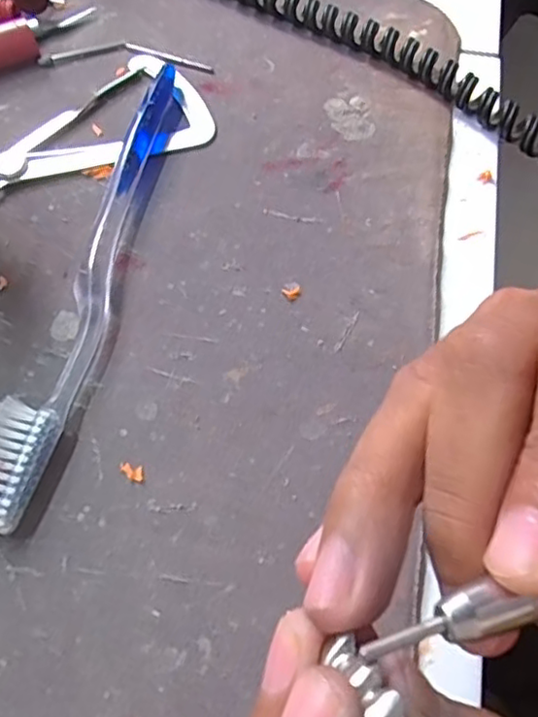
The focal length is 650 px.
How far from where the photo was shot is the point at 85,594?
0.191 metres

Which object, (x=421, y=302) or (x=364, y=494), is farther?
(x=421, y=302)

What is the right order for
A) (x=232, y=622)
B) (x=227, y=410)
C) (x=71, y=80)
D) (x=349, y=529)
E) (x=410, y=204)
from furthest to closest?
(x=71, y=80)
(x=410, y=204)
(x=227, y=410)
(x=232, y=622)
(x=349, y=529)

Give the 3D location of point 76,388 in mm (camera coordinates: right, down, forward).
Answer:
(-62, 9, 215)

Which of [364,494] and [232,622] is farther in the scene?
[232,622]

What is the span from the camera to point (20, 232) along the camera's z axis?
0.245 m

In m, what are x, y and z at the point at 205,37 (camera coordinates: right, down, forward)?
(-0.030, -0.150, 0.291)

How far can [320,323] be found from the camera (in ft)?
0.735

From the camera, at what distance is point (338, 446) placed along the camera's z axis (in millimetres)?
206

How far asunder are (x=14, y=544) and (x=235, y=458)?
0.067 metres

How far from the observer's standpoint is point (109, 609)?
0.621 feet

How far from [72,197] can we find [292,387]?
0.385 ft

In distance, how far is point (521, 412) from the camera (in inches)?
4.39

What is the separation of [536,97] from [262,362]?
4.561ft

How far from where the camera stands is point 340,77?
27.6 cm

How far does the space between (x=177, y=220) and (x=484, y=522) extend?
0.564ft

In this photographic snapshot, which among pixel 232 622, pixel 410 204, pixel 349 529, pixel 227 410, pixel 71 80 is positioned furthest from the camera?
pixel 71 80

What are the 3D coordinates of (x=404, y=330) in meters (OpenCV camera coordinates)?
(0.046, -0.010, 0.222)

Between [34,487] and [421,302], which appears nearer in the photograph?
[34,487]

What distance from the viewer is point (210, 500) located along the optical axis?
20.0 cm

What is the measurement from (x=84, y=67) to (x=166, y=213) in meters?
0.096

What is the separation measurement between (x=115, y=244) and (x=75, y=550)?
0.105m

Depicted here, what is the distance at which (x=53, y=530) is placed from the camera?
199 mm
